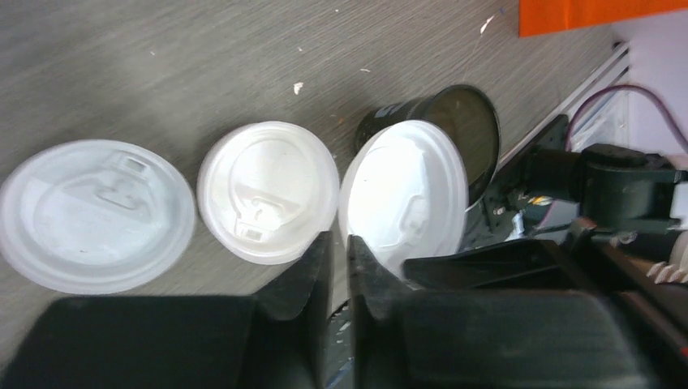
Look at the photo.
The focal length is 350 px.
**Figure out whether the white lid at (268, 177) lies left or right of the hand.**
left

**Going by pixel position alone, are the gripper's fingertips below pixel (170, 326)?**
no

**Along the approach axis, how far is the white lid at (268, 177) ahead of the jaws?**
0.073m

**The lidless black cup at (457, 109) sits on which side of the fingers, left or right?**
right

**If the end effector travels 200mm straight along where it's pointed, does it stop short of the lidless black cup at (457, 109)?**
no

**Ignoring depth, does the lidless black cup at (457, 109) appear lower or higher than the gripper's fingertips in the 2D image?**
higher

